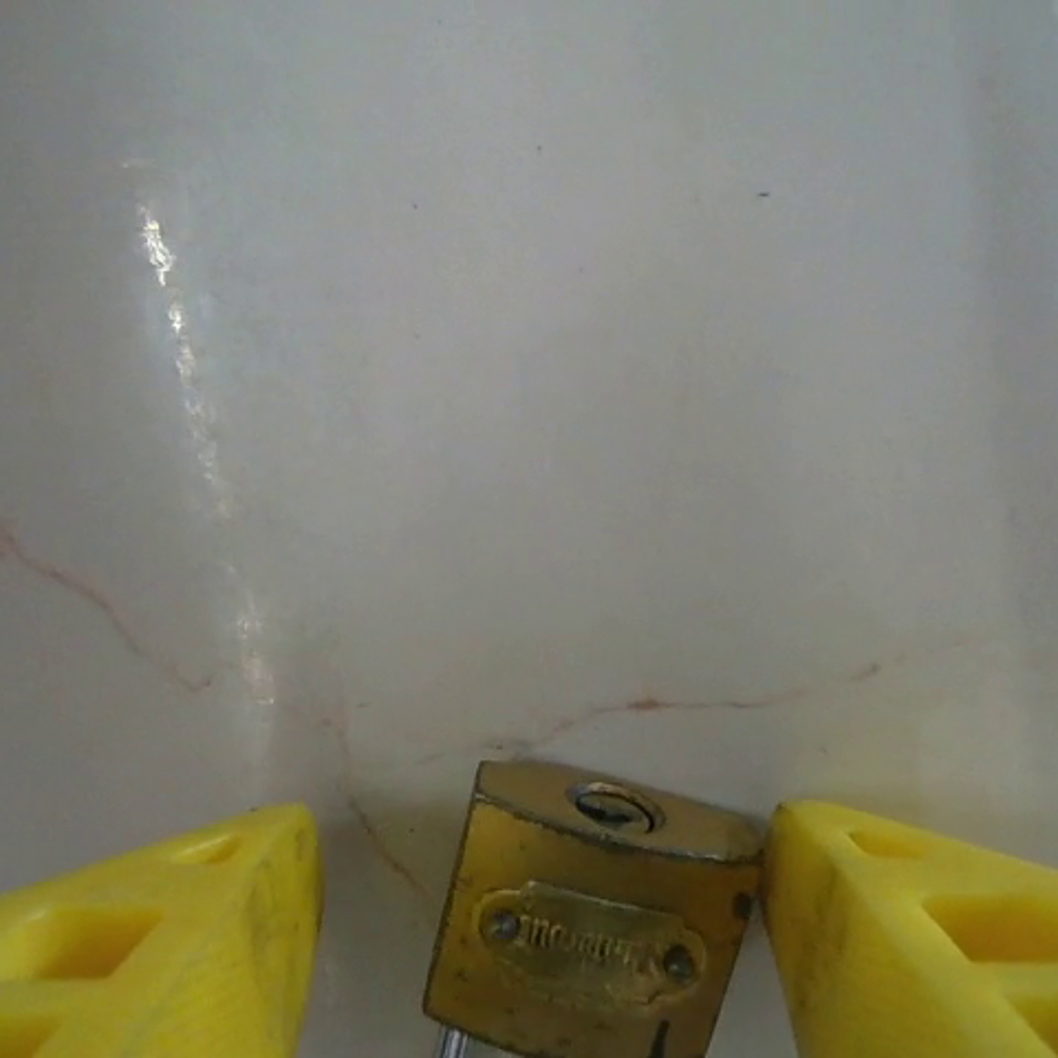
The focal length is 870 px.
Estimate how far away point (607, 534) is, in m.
0.089
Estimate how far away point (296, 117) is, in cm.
8.7
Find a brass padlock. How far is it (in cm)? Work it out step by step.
Location: (600, 902)
Edges: (449, 887), (734, 957)
Size in the image = √((734 − 449)² + (957 − 887)²) = 293 px
True size ≈ 2.9 cm
Distance = focal length × true size ÷ size in the image = 870 × 2.9 ÷ 293 = 8.6 cm
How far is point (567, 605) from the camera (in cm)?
9.1
